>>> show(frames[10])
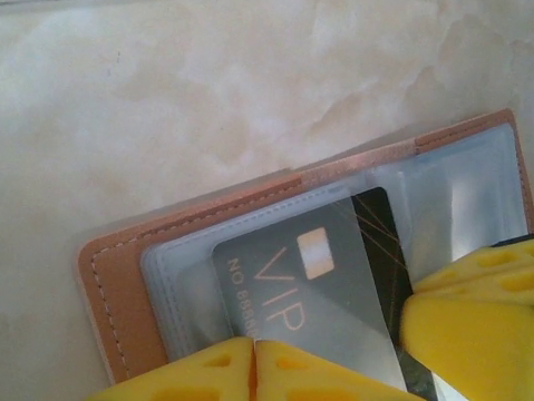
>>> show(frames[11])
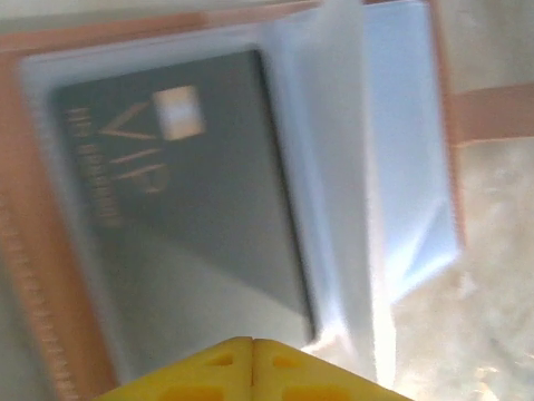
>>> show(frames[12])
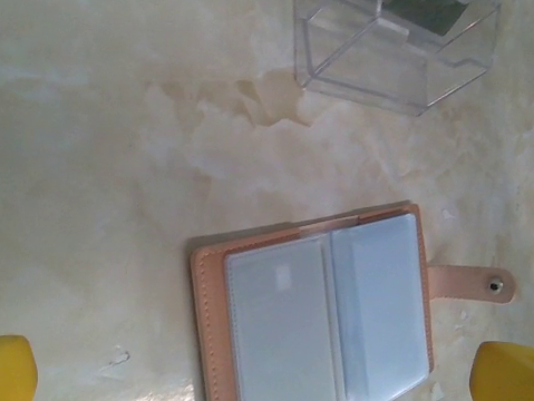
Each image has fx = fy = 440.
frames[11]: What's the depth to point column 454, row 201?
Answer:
0.172m
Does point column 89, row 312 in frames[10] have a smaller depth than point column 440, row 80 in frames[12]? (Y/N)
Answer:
Y
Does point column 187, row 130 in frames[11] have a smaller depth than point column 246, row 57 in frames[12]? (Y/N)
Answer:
Y
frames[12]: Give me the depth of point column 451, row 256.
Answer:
0.301m
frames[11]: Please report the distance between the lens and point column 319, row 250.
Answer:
0.130m
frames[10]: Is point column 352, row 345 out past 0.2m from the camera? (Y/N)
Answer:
N
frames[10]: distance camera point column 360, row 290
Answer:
0.115m
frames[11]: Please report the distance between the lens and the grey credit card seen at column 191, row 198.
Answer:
0.105m
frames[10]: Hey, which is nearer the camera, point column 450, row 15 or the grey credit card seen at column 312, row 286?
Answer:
the grey credit card seen at column 312, row 286
